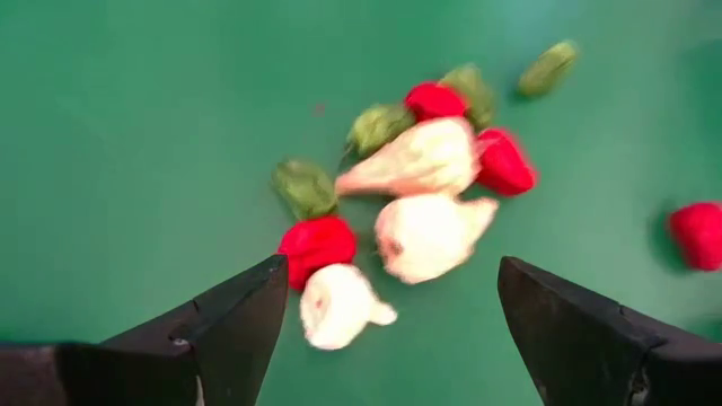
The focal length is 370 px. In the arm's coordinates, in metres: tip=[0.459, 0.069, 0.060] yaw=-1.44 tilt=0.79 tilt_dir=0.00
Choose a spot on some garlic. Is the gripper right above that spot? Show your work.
Garlic: pixel (430, 227)
Where the gripper would land: (373, 300)
Gap right in the picture ~ 0.023 m
Gap up in the picture ~ 0.030 m
Picture right, in the arm's axes = (cos(yaw), sin(yaw)) = (cos(-1.44), sin(-1.44)) = (0.130, -0.991)
Picture up, in the arm's axes = (-sin(yaw), cos(yaw)) = (0.991, 0.130)
Move = gap right * picture right + gap up * picture up = 0.023 * (0.130, -0.991) + 0.030 * (0.991, 0.130) = (0.033, -0.019) m
New position = tip + move = (0.459, 0.069) + (0.033, -0.019) = (0.492, 0.050) m
Distance to move = sqrt(0.033**2 + (-0.019)**2) = 0.038 m
Lined up (within 0.02 m)? 0.038 >= 0.02, so no
